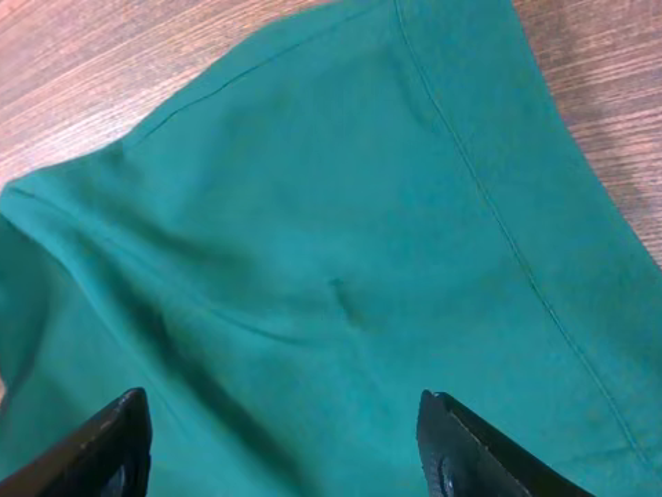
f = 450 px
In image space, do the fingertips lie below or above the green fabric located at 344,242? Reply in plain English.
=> The fingertips appear below the green fabric located at 344,242 in the photo.
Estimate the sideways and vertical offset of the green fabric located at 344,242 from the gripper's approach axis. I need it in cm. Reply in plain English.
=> Move the gripper 2.4 cm to the right and 2.2 cm down.
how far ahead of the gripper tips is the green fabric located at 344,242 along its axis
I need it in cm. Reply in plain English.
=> About 13.8 cm.
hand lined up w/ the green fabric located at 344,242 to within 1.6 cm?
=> nope
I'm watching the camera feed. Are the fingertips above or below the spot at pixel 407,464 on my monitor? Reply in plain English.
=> The fingertips appear above the spot at pixel 407,464 in the picture.
